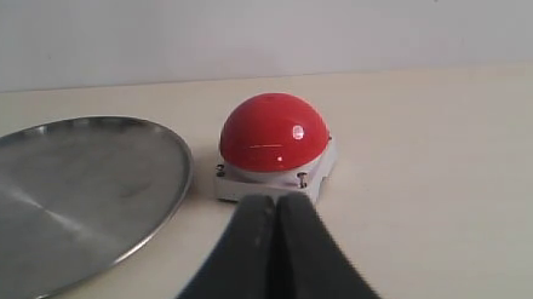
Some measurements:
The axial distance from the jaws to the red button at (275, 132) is 31.8 centimeters.
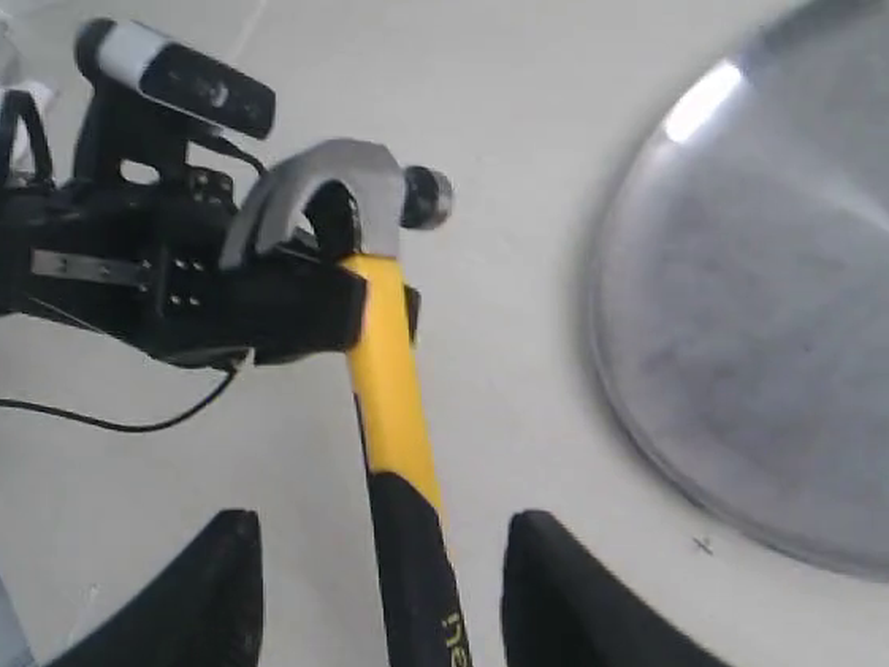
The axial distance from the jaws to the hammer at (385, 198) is 15.4 centimeters.
